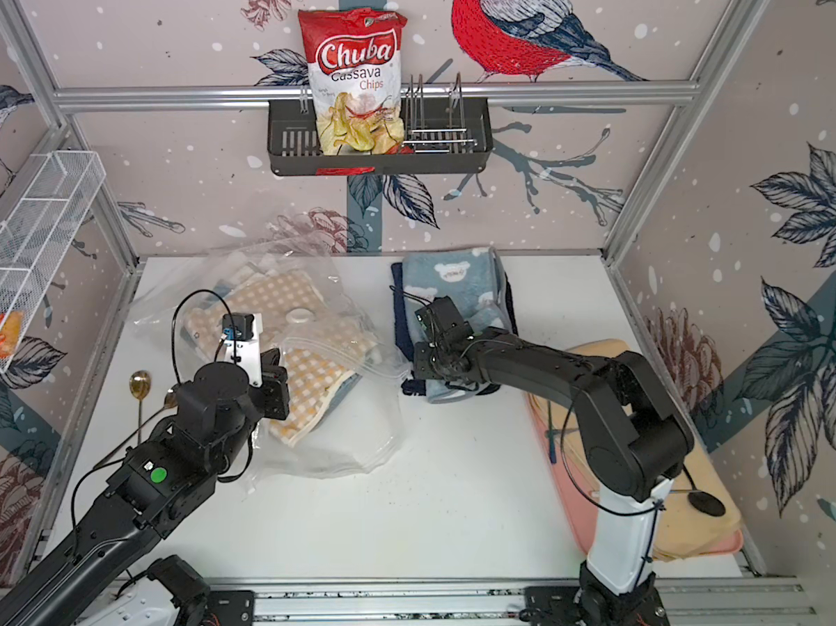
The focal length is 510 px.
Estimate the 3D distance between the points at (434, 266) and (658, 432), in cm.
65.5
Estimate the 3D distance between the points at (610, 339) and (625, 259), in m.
0.282
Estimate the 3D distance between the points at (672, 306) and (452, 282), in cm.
45.5
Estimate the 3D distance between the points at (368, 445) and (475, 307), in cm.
36.6
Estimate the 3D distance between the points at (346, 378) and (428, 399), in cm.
16.0
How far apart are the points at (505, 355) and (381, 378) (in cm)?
24.1
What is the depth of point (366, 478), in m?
0.885
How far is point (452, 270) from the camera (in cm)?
112.2
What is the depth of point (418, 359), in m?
0.901
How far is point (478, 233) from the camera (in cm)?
125.6
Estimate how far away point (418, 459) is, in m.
0.903
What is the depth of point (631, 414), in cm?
55.9
